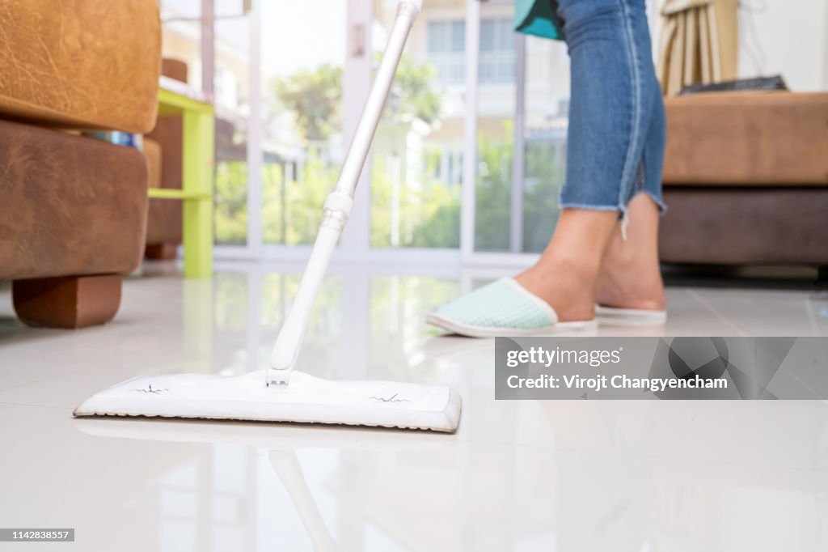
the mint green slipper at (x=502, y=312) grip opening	0.08 m.
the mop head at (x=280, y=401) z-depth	1.14 m.
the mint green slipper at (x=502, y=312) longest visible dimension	0.24 m.
